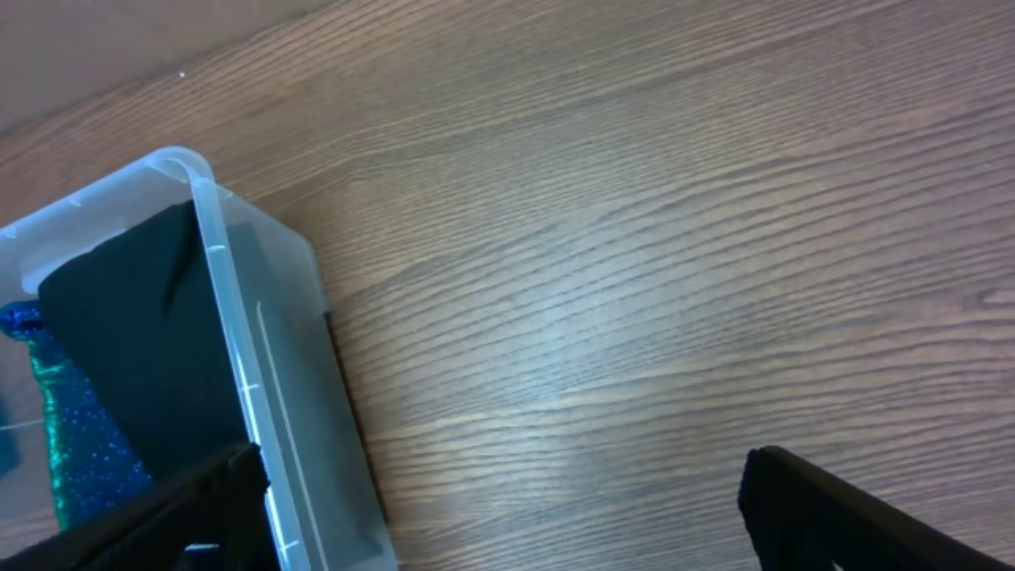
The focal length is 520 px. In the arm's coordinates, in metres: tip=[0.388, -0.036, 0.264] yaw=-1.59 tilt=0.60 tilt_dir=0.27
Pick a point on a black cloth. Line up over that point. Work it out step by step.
Black cloth: pixel (137, 332)
Going straight down, the gripper lands at: (579, 390)
Error right in the picture ≈ -0.279 m
Error up in the picture ≈ 0.037 m
Picture right, in the arm's axes = (cos(yaw), sin(yaw)) = (cos(-1.59), sin(-1.59)) = (-0.019, -1.000)
Picture up, in the arm's axes = (-sin(yaw), cos(yaw)) = (1.000, -0.019)
Move = error right × picture right + error up × picture up = -0.279 × (-0.019, -1.000) + 0.037 × (1.000, -0.019) = (0.042, 0.278) m
Target = tip + move = (0.388, -0.036) + (0.042, 0.278) = (0.430, 0.242) m
Distance to move = √(0.042² + 0.278²) = 0.281 m
Already lined up (within 0.02 m)? 0.281 ≥ 0.02, so no
